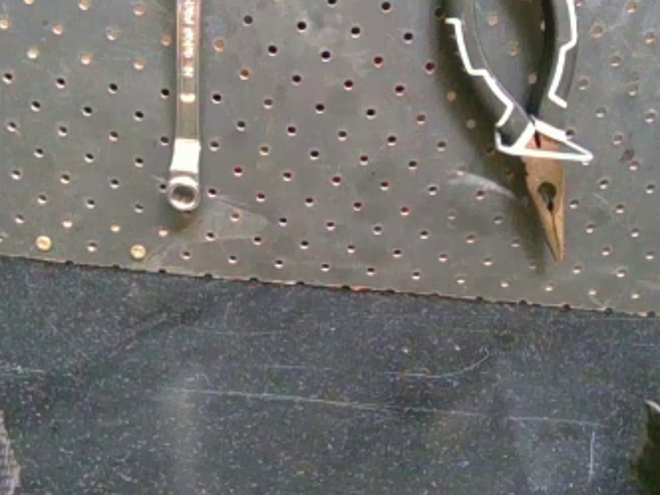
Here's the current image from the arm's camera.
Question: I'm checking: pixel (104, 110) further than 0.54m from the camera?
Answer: No.

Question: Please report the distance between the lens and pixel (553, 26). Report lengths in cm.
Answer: Approximately 29.0cm.

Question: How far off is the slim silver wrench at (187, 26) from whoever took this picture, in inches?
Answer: Approximately 11.4in.

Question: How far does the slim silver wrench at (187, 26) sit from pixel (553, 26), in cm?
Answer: Approximately 16.7cm.

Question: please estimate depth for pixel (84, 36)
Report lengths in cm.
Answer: Approximately 29.7cm.

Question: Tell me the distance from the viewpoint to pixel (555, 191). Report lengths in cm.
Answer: Approximately 33.2cm.

